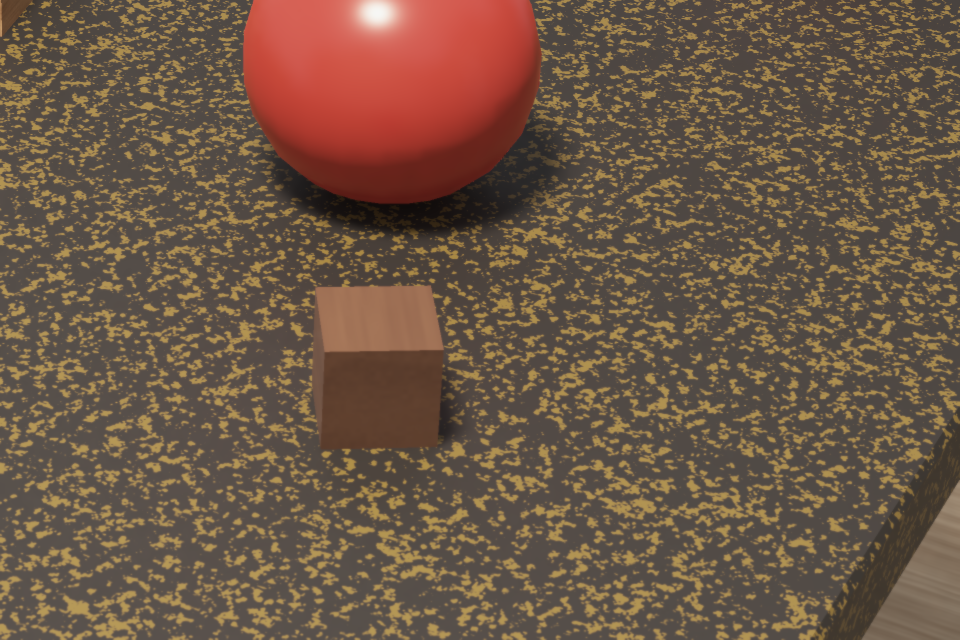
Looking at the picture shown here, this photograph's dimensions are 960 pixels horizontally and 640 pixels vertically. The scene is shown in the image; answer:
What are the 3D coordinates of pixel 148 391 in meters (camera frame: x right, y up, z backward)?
(-0.085, -0.018, -0.752)

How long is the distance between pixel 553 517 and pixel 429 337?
2.14 inches

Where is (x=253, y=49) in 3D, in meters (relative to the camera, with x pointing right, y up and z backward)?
(-0.062, 0.075, -0.812)

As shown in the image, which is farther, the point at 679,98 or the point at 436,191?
the point at 679,98

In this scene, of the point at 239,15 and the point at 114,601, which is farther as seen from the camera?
the point at 239,15

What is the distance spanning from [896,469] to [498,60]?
158mm

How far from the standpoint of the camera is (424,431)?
0.74 metres

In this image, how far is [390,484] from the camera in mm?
725

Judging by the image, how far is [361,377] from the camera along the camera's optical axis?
72.5cm

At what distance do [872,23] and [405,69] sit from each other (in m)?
0.22

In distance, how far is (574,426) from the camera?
75.1 centimetres

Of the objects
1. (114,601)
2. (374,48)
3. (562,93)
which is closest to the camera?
(114,601)

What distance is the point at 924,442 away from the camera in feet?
2.48

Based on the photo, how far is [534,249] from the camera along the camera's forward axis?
0.82 m

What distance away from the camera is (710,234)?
83.5cm

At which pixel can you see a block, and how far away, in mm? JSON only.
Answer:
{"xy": [376, 367], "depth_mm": 724}

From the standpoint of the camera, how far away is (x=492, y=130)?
0.81m

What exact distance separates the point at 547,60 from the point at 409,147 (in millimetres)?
131
